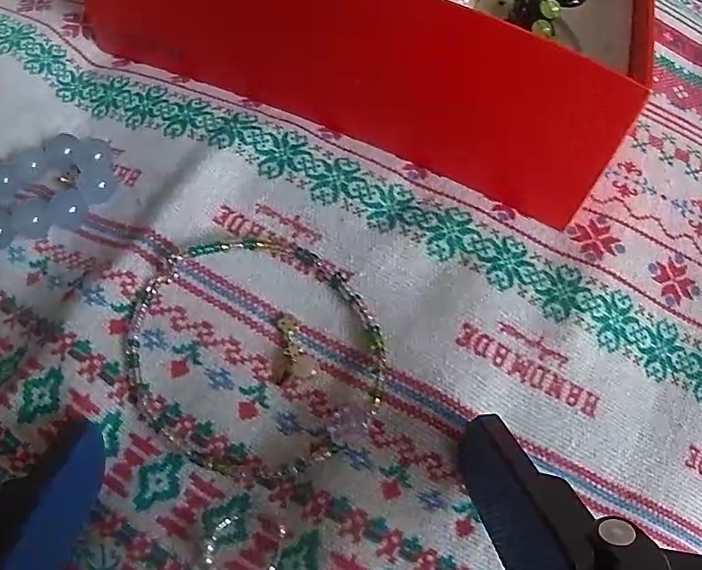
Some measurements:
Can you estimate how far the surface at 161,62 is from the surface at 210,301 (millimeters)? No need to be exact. About 95 millimetres.
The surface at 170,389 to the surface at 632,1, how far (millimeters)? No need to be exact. About 183 millimetres.
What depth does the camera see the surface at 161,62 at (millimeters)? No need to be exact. About 169 millimetres.
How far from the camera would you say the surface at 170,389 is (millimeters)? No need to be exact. About 119 millimetres.
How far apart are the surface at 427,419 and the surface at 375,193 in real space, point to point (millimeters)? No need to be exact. About 63 millimetres.
